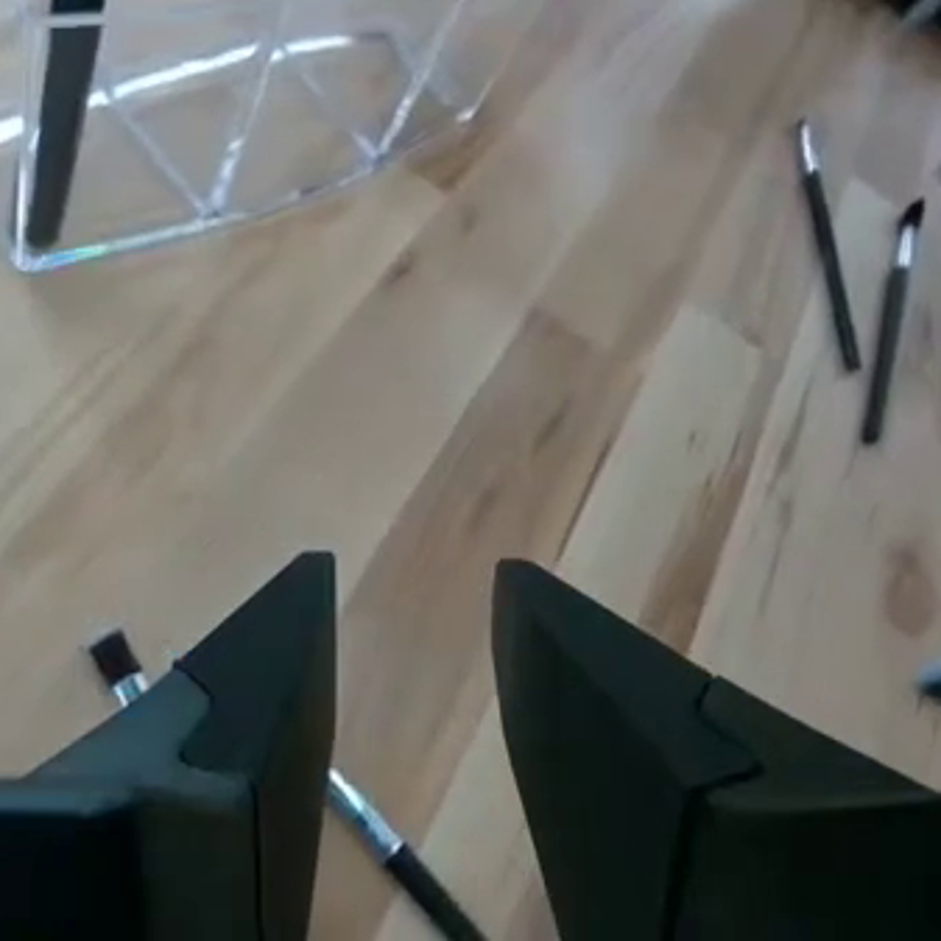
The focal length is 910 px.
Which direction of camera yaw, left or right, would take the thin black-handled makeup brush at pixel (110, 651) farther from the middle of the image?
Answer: right
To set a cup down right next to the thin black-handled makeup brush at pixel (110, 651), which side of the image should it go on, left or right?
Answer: left
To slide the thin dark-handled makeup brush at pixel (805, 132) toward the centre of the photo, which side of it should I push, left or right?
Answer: right
